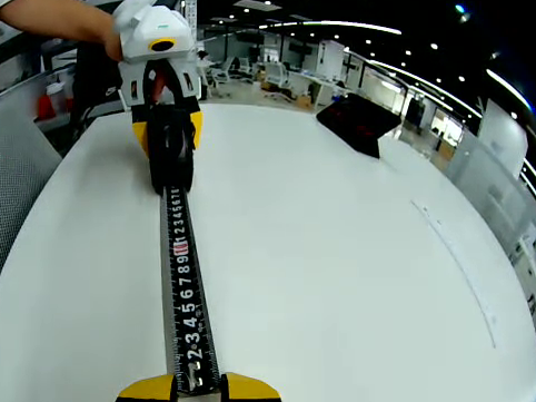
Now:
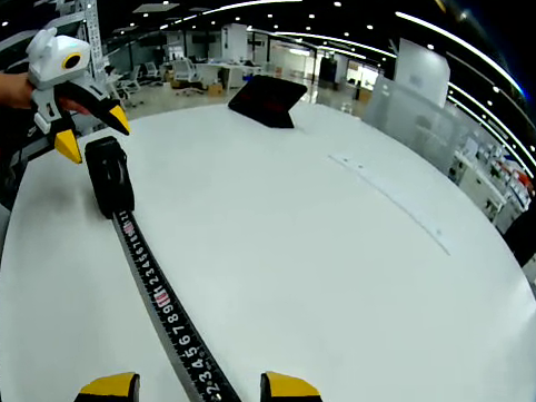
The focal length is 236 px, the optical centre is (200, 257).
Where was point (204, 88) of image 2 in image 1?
[292, 97]
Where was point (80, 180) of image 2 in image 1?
[140, 149]
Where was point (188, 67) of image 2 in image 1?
[281, 72]
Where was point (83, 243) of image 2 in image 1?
[123, 211]
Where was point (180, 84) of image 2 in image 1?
[270, 86]
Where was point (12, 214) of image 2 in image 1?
[63, 161]
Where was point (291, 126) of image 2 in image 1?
[377, 156]
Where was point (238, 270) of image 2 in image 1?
[286, 296]
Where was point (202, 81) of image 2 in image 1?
[292, 90]
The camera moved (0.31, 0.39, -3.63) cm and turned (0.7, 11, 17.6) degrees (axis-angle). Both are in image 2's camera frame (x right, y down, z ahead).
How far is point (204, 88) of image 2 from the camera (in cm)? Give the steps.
In image 1: (292, 97)
Lens distortion: too large to triangulate
Estimated depth ≈ 347.2 cm
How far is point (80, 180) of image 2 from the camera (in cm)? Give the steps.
In image 1: (140, 149)
Lens distortion: too large to triangulate
Estimated depth ≈ 33.9 cm
